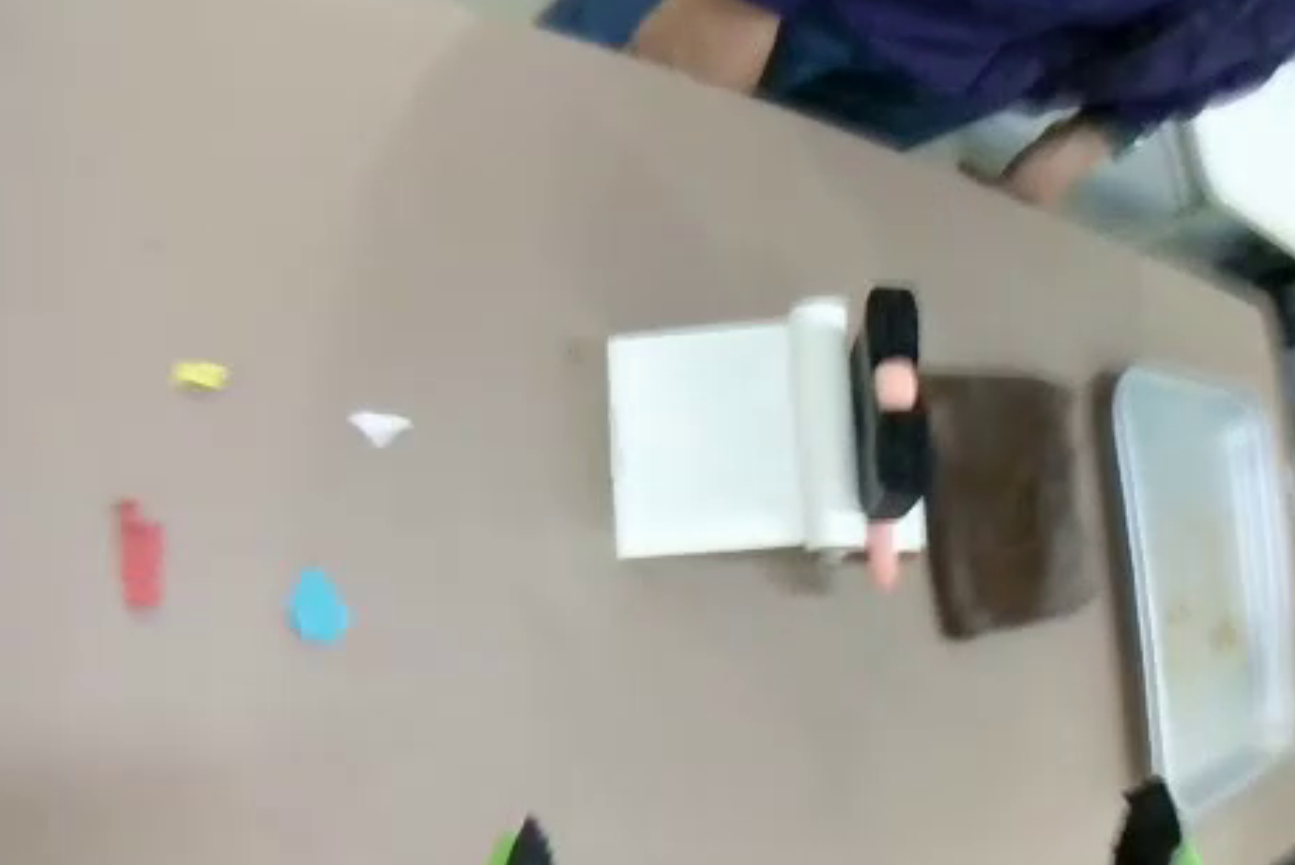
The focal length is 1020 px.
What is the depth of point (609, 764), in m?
0.44
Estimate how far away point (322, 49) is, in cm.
38.9
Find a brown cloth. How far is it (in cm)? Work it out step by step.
Location: (1006, 528)
Edge pixels: (986, 372), (1018, 626)
Apparent size = √((1018 - 986)² + (626 - 372)²) = 256 px
Actual size ≈ 16.2 cm
Depth = focal length × actual size / apparent size = 1020 × 16.2 / 256 = 64.5 cm
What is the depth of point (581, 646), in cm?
43.7
